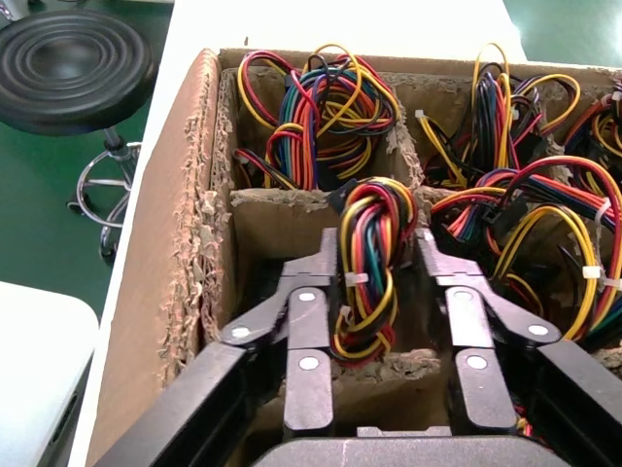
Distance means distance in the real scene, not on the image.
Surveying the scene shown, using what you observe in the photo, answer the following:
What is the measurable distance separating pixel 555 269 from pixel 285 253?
0.148m

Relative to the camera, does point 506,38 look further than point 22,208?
No

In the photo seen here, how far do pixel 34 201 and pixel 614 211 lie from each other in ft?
4.866

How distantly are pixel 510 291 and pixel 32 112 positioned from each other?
2.739ft

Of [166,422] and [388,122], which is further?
[388,122]

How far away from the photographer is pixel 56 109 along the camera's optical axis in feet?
2.525

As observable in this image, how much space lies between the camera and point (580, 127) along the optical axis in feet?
0.847

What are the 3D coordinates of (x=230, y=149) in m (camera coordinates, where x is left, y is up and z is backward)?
(0.039, 0.042, -0.217)

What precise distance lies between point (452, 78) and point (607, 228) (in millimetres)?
120

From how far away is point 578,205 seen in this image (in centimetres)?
19.0

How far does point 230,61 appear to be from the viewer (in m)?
0.232

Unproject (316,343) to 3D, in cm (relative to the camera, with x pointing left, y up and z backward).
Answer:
(-0.1, -2.3, -9.0)

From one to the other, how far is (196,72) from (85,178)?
116.5 centimetres

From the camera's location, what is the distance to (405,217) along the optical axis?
5.85 inches

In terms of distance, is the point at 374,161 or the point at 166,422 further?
the point at 374,161

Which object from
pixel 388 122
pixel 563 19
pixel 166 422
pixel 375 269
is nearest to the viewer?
pixel 166 422

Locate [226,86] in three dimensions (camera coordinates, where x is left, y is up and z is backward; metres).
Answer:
(0.044, 0.077, -0.228)

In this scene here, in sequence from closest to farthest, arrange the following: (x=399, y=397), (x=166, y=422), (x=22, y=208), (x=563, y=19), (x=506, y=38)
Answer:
(x=166, y=422) → (x=399, y=397) → (x=506, y=38) → (x=22, y=208) → (x=563, y=19)

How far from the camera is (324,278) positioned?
116 millimetres

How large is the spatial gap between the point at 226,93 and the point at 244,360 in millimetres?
172

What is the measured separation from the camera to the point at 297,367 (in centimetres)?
8.4

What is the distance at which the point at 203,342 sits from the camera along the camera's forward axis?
0.163 meters

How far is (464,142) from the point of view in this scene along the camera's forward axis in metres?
0.243
